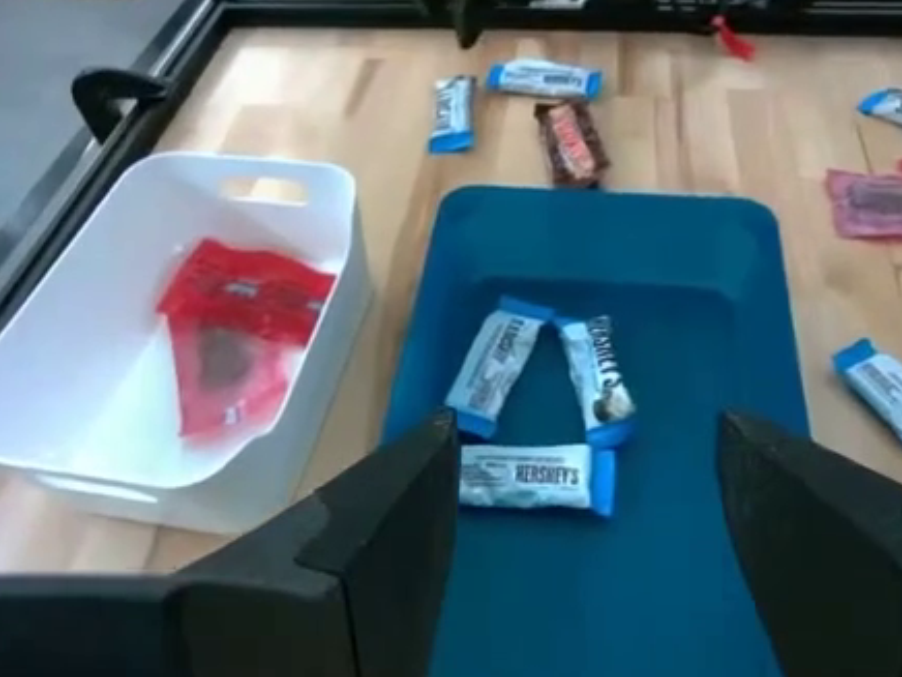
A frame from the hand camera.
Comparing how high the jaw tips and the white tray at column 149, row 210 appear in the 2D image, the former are lower.
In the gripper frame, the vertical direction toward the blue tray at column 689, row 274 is down.
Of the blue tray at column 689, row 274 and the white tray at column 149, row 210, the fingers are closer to the blue tray.
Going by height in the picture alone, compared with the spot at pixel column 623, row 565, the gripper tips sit higher.
